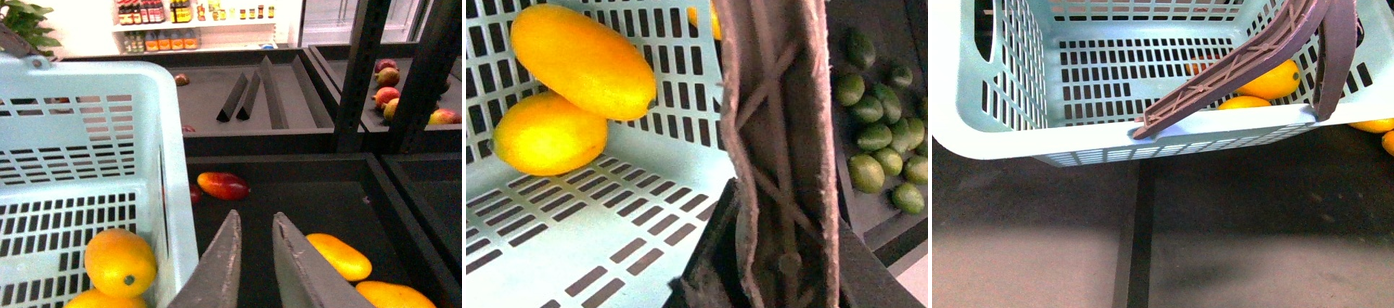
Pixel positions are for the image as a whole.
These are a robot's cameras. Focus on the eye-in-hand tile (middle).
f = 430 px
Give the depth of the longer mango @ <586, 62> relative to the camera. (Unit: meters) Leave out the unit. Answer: 0.280
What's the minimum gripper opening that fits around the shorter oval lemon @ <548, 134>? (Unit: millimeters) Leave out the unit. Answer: 68
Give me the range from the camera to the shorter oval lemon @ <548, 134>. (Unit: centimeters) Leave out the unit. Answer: 28.6
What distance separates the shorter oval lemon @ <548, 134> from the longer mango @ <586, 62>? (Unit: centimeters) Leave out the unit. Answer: 5.4
